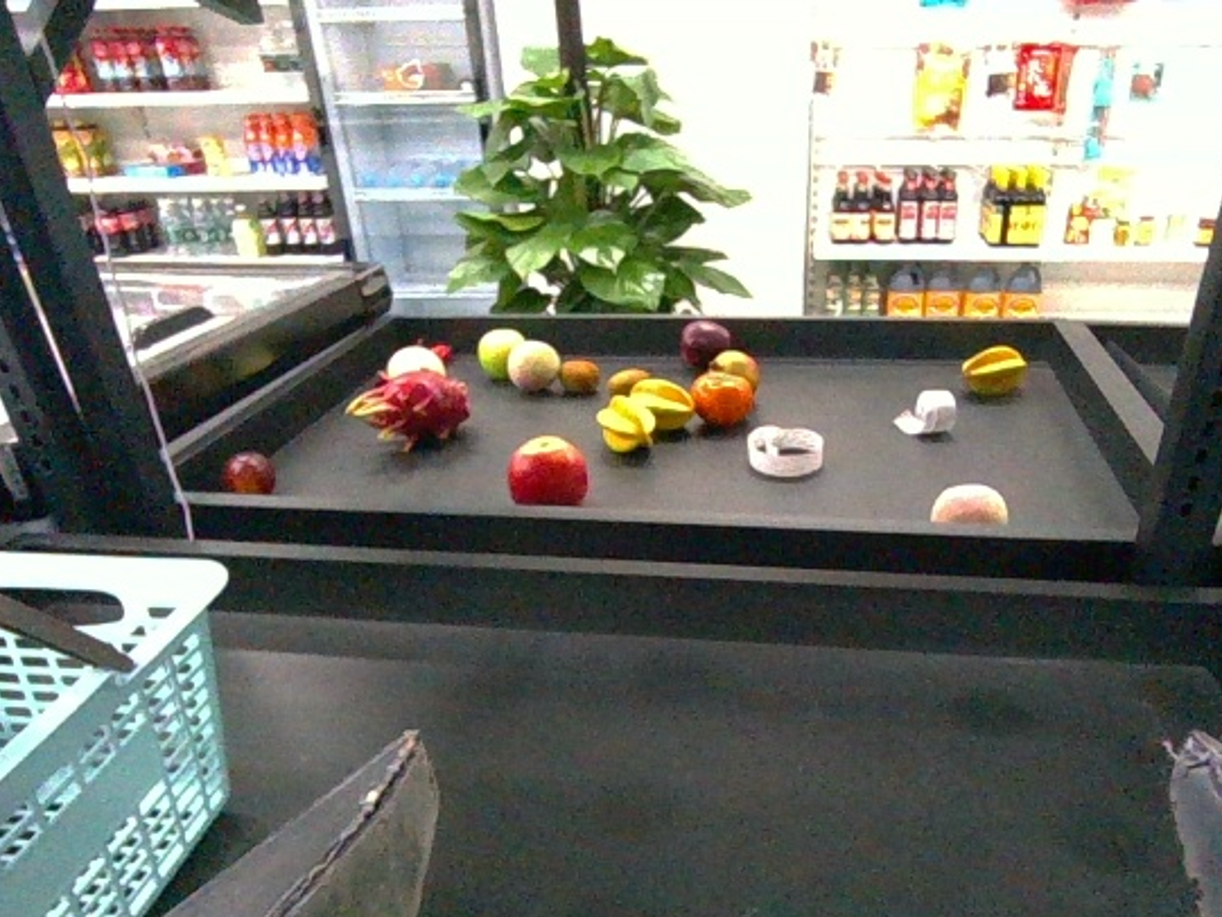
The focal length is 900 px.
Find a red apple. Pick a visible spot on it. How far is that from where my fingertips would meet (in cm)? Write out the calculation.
Where the fingertips would meet: pixel (781, 755), depth ≈ 10.0 cm
Red apple: pixel (545, 468), depth ≈ 109.5 cm
Forward = object depth - fingertip depth = 109.5 - 10.0 = 99.5 cm
Right of the fingertips ≈ -20.9 cm
Down from the fingertips ≈ -12.5 cm
Distance = √(forward² + right² + down²) = √(99.5² + (-20.9)² + (-12.5)²) = 102.4 cm
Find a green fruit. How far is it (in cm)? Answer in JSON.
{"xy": [500, 339], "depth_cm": 159.9}
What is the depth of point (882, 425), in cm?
131.7
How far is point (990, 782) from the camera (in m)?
0.69
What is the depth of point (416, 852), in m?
0.10
